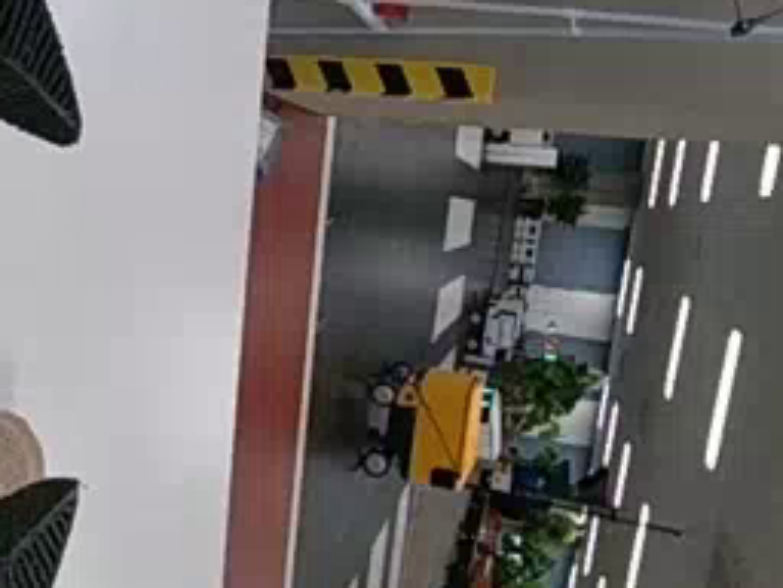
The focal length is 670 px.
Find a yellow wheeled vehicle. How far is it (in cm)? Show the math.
Location: (426, 433)
Edges: (416, 481), (432, 372)
Apparent span = √((432 - 416)² + (481 - 372)²) = 110 px
Actual span ≈ 72.9 cm
Depth = focal length · actual span / apparent span = 670 · 72.9 / 110 = 444.0 cm
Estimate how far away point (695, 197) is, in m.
8.23
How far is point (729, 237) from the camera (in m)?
6.59
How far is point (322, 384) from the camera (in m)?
3.70
